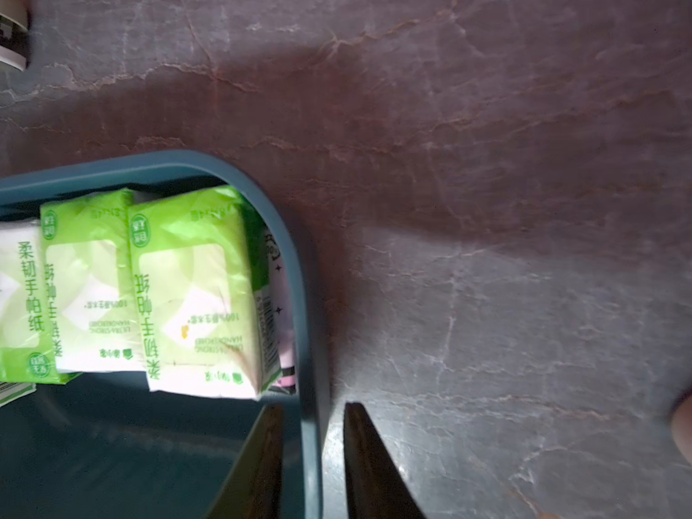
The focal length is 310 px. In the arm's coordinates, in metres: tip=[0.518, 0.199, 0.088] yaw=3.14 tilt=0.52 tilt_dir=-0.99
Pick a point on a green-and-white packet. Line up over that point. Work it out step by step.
Green-and-white packet: at (199, 267)
Going straight down, the gripper lands at: (316, 410)
Offset right in the image ~ -0.046 m
Offset up in the image ~ 0.043 m
Image right, in the arm's axes = (cos(yaw), sin(yaw)) = (cos(3.14), sin(3.14)) = (-1.000, 0.002)
Image up, in the arm's axes = (-sin(yaw), cos(yaw)) = (-0.002, -1.000)
Move = offset right * image right + offset up * image up = -0.046 * (-1.000, 0.002) + 0.043 * (-0.002, -1.000) = (0.046, -0.043) m
Target = tip + move = (0.518, 0.199) + (0.046, -0.043) = (0.564, 0.156) m
Distance to move = sqrt(0.046**2 + (-0.043)**2) = 0.063 m
Lined up before the move (within 0.02 m)? 0.063 >= 0.02, so no
